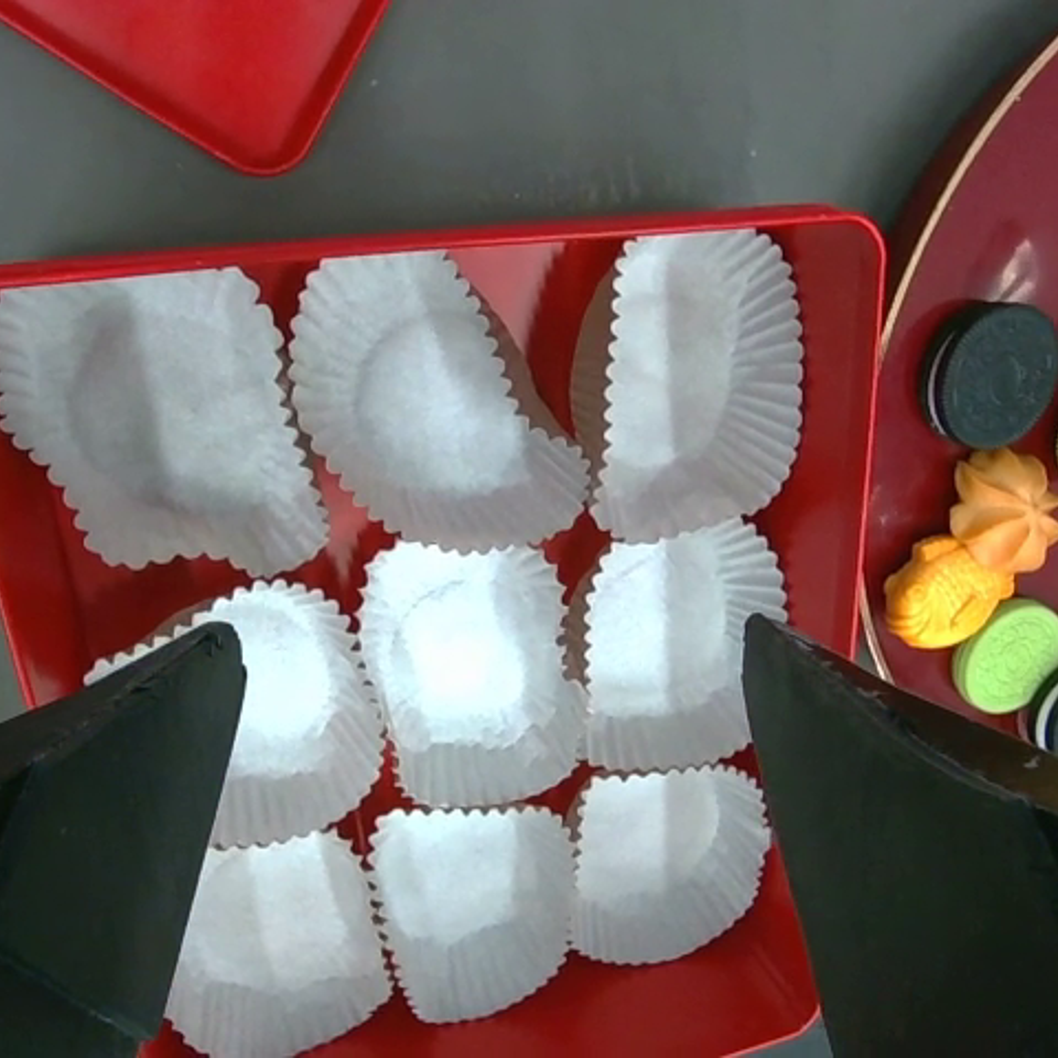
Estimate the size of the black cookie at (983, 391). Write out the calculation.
Physical size ~ 4.4 cm
Edge pixels: (965, 443), (1016, 304)
Size in the image = sqrt((1016 - 965)**2 + (443 - 304)**2) = 148 px
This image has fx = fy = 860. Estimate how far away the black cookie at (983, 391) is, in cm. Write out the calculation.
Distance = focal length * physical size / size in the image = 860 * 4.4 / 148 = 25.6 cm
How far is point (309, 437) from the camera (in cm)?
21.0
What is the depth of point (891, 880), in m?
0.092
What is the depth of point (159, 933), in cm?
11.3
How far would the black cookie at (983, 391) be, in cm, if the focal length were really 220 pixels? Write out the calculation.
Distance = focal length * physical size / size in the image = 220 * 4.4 / 148 = 6.5 cm
